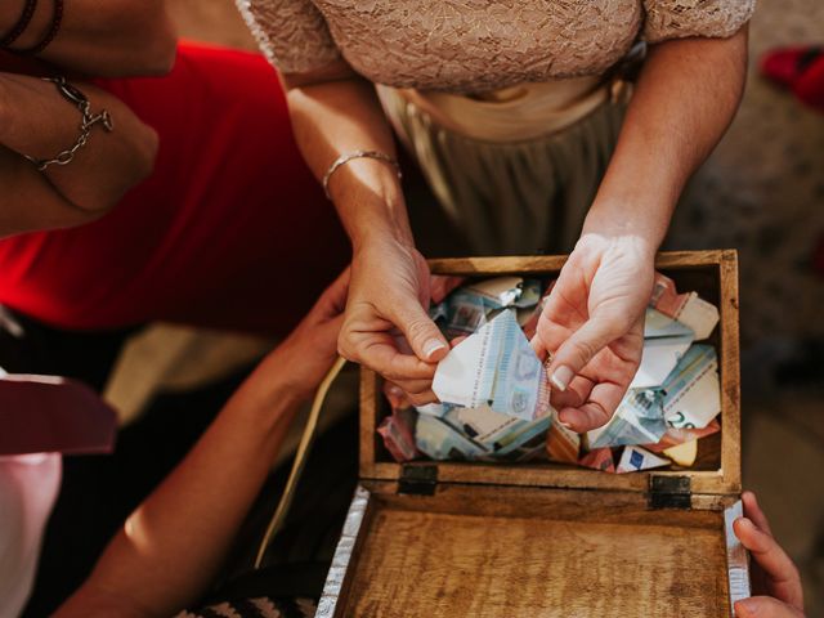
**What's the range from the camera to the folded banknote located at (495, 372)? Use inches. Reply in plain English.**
The depth of the folded banknote located at (495, 372) is 36.5 in.

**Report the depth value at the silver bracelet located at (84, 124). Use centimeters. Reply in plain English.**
In this image, the depth of the silver bracelet located at (84, 124) is roughly 109.6 cm.

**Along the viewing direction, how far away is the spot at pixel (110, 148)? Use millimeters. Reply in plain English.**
The z-distance from the camera to the spot at pixel (110, 148) is 1134 mm.

